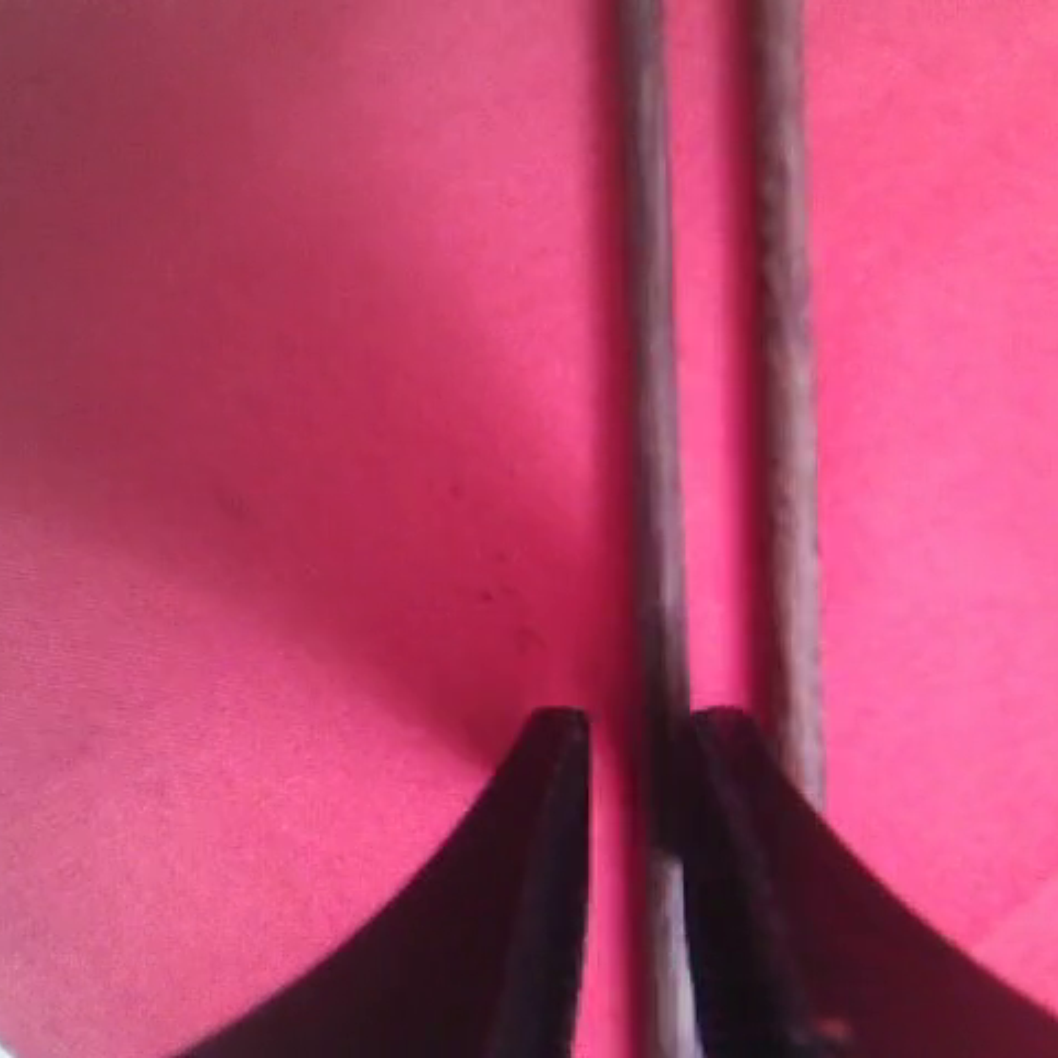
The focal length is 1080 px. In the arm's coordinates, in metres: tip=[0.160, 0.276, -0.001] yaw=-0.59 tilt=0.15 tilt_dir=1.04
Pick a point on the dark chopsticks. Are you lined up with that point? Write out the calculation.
Dark chopsticks: pixel (644, 331)
Going straight down, the gripper lands at: (627, 704)
Offset right in the picture ≈ 0.001 m
Offset up in the picture ≈ 0.047 m
Picture right, in the arm's axes = (cos(yaw), sin(yaw)) = (cos(-0.59), sin(-0.59)) = (0.831, -0.556)
Picture up, in the arm's axes = (-sin(yaw), cos(yaw)) = (0.556, 0.831)
Move = offset right * picture right + offset up * picture up = 0.001 * (0.831, -0.556) + 0.047 * (0.556, 0.831) = (0.027, 0.039) m
New position = tip + move = (0.160, 0.276) + (0.027, 0.039) = (0.187, 0.315) m
Length of the move = sqrt(0.027^2 + 0.039^2) = 0.047 m
Lined up (within 0.02 m)? 0.047 >= 0.02, so no
